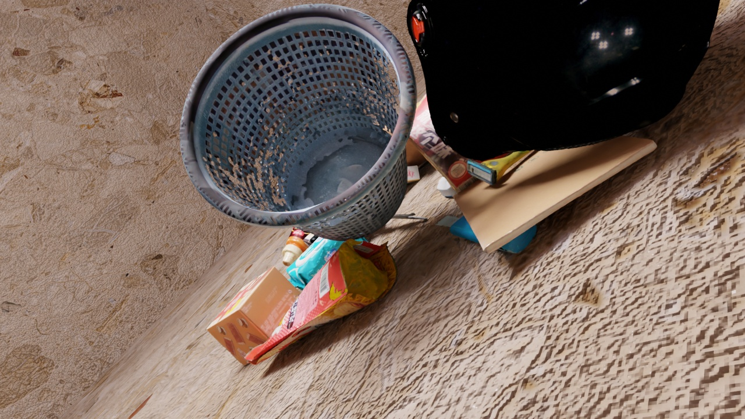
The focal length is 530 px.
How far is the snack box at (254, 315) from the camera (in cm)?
75.5
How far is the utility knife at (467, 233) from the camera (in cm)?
52.4
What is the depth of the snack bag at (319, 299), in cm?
63.8
